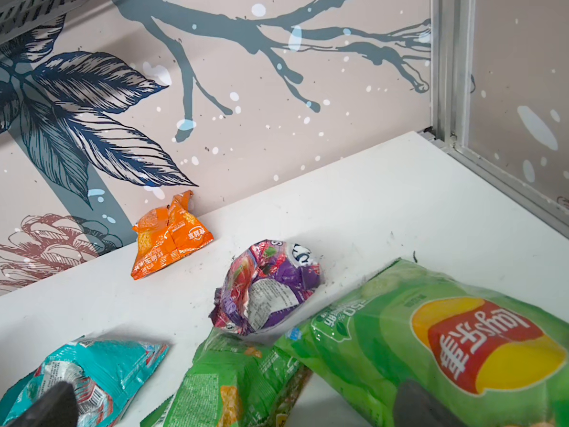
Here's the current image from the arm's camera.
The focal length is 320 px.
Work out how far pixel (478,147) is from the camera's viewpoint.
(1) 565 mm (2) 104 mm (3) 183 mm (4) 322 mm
(1) 565 mm
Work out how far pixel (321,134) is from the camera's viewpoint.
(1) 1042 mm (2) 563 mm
(2) 563 mm
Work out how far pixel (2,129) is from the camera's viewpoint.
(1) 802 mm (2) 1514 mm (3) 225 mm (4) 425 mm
(4) 425 mm
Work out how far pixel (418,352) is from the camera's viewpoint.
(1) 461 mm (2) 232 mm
(2) 232 mm
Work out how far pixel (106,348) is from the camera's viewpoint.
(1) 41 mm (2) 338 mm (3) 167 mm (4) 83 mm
(2) 338 mm
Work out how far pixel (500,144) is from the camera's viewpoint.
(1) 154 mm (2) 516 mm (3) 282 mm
(2) 516 mm
